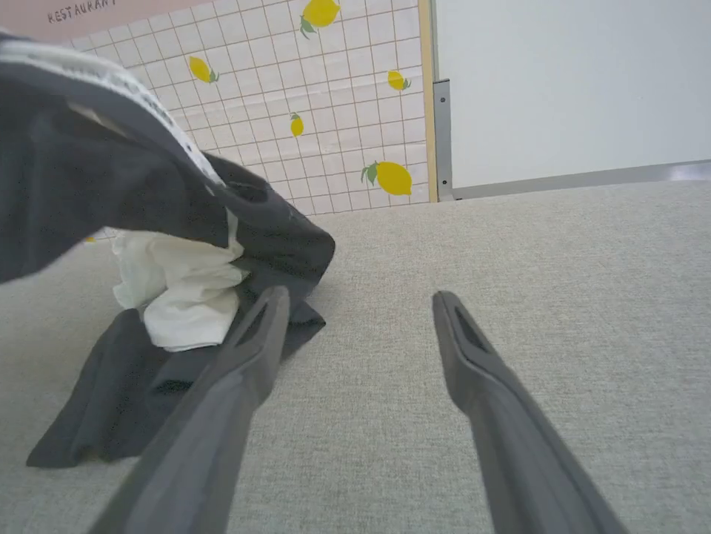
Between the surface at <314, 119> and the surface at <58, 371>, the more distant from the lens is the surface at <314, 119>.
Between the surface at <418, 415> and the surface at <252, 69>, the lens is nearest to the surface at <418, 415>.
The actual distance between the surface at <418, 415> and the surface at <252, 69> is close to 80.8 centimeters.
For the surface at <226, 36> versus the surface at <329, 194>, closer to the camera is the surface at <226, 36>.
The straight-line distance between the surface at <58, 371> and the surface at <322, 90> is 71.1 centimeters.
